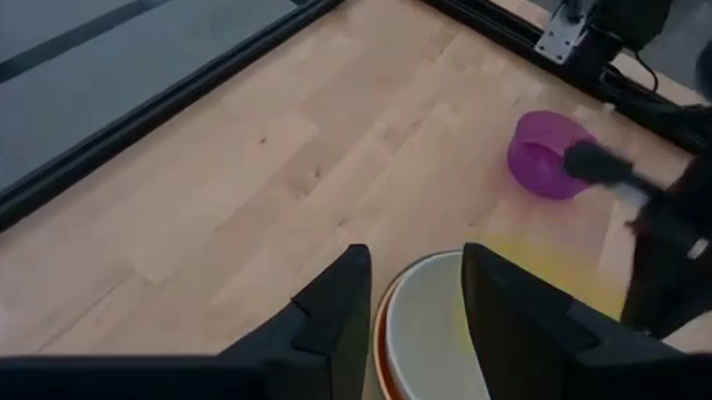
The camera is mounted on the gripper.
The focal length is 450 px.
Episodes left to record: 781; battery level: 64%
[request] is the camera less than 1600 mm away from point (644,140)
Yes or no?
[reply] yes
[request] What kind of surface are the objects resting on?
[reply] A light wooden tabletop
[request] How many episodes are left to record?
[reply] 781 episodes
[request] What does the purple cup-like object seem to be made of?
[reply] Plastic or silicone
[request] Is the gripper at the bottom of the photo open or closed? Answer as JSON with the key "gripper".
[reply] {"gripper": "open"}
